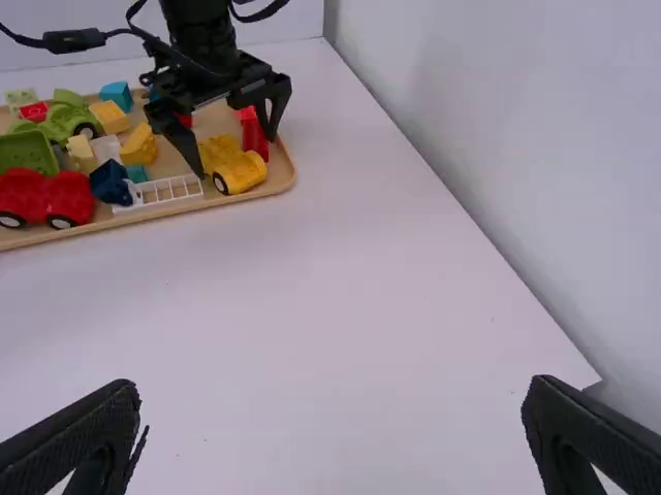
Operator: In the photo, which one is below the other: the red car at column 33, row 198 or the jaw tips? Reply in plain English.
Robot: In the photo, the jaw tips are below the red car at column 33, row 198.
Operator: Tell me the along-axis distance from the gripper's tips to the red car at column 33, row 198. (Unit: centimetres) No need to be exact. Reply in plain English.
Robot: Looks like 32 centimetres.
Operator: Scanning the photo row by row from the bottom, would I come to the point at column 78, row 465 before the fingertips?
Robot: Yes.
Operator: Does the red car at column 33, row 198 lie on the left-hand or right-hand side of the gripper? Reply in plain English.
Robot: I'm going with left.
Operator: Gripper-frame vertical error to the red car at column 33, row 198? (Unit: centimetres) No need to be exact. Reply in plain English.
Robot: Move the gripper 6 centimetres down.
